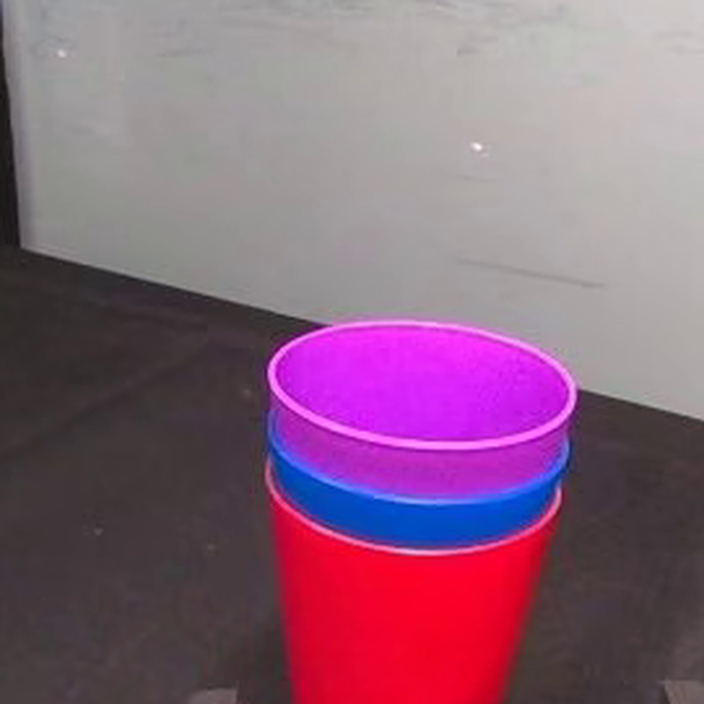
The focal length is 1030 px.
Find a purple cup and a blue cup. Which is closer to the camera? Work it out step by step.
Purple cup: pixel (416, 409), depth ~ 23.9 cm
Blue cup: pixel (359, 513), depth ~ 19.2 cm
Comparison: 19.2 < 23.9
Closer to the camera: blue cup
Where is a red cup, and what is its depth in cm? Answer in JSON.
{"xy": [401, 635], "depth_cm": 20.3}
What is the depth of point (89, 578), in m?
0.317
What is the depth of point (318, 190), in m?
0.833
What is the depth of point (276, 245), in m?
0.870
